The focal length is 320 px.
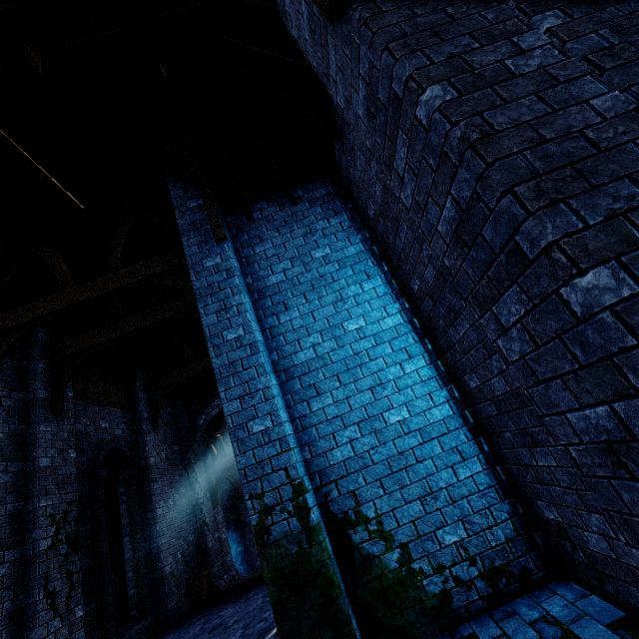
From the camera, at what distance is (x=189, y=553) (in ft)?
34.9

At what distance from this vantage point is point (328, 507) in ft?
14.0

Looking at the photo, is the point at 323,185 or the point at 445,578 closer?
the point at 445,578

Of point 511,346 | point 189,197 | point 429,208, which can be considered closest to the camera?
point 511,346

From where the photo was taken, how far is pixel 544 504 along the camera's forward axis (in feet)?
11.7

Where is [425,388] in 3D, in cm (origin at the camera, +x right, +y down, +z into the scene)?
(158, 103, 475)

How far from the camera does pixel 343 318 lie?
5.32 metres

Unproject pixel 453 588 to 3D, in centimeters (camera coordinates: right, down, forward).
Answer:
(160, 321, 381)

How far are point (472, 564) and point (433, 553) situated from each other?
458 millimetres

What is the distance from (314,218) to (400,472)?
15.2ft

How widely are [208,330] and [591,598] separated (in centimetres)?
563

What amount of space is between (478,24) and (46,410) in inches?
377

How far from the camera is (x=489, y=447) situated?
14.1ft

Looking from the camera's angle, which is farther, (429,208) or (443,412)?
(443,412)

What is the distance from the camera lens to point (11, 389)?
679cm

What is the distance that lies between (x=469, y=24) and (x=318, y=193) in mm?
4278

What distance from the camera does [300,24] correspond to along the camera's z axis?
3.84m

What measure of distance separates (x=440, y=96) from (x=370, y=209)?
3.32 meters

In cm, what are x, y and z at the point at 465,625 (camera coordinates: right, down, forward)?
(168, 352, 367)

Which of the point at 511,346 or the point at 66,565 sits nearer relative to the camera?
the point at 511,346

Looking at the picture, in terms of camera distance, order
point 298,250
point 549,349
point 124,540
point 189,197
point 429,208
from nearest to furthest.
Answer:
point 549,349
point 429,208
point 298,250
point 189,197
point 124,540

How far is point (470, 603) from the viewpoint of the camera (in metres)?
3.74

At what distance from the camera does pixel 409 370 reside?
4875 mm
